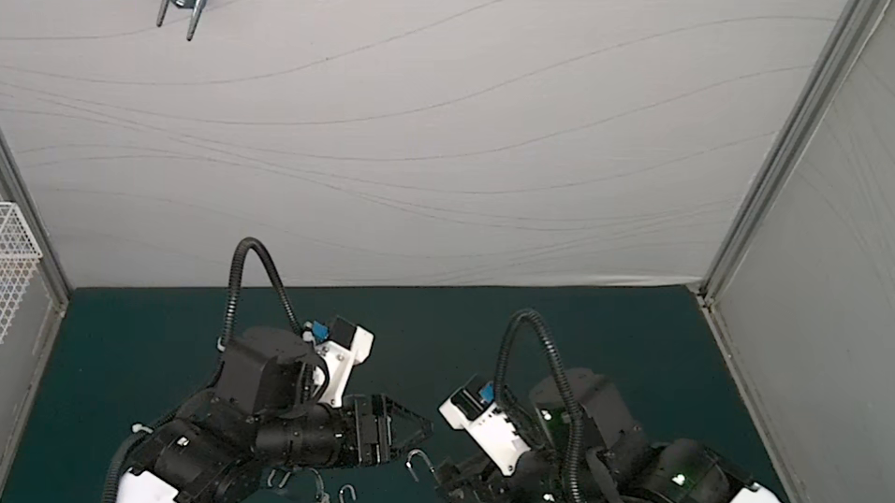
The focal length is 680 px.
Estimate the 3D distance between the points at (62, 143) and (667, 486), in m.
0.952
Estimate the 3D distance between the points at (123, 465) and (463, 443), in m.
0.309
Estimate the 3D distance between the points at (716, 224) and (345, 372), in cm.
84.5
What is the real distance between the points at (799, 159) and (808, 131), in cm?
4.9
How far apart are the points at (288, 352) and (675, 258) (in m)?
0.933
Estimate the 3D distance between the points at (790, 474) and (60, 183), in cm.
123.5
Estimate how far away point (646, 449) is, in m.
0.573
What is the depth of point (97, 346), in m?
1.167
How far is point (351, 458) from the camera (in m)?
0.625
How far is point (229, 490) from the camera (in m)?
0.528
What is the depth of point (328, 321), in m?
0.672
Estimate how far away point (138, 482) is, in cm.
51.1
